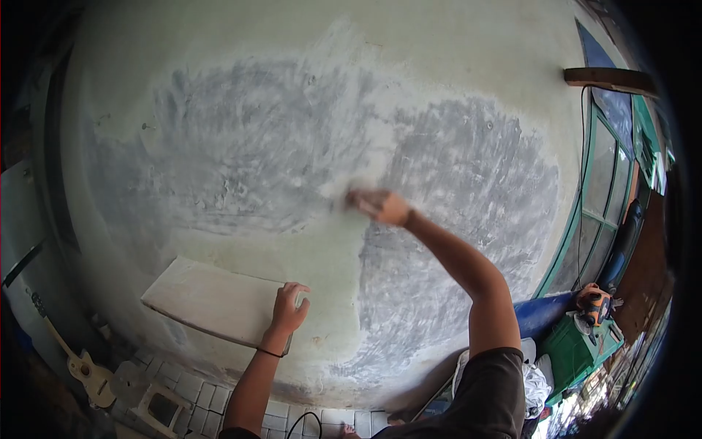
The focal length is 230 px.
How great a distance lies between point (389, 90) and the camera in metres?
0.417

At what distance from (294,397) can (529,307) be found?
4.366 feet

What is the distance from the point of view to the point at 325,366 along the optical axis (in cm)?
82.8

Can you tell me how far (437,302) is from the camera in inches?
25.61

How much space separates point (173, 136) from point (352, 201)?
1.760 ft

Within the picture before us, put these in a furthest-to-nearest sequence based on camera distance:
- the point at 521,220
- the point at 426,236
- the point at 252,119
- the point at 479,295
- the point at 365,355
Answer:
the point at 365,355
the point at 521,220
the point at 252,119
the point at 426,236
the point at 479,295

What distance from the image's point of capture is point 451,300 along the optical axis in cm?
64.6

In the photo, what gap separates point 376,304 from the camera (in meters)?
0.660

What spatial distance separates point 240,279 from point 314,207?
13.37 inches

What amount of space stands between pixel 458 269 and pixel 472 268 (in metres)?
0.033

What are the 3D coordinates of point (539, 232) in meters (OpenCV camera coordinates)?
(0.674, 0.036, 0.527)

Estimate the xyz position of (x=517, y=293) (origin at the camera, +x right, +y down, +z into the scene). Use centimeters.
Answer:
(69.7, 27.9, 63.3)

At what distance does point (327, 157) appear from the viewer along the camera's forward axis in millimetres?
488

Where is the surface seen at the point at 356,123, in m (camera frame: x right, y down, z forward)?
(0.039, -0.212, 0.454)

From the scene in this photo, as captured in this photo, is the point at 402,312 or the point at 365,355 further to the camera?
the point at 365,355

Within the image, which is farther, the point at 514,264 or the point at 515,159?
the point at 514,264

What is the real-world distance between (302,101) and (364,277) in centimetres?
48.6

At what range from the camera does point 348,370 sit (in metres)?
0.842

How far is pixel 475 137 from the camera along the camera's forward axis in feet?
1.437

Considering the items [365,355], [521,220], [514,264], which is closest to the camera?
[521,220]

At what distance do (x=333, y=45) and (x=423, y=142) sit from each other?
0.983 ft

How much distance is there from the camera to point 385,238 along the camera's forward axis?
56.7 centimetres

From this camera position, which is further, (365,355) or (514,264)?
(365,355)
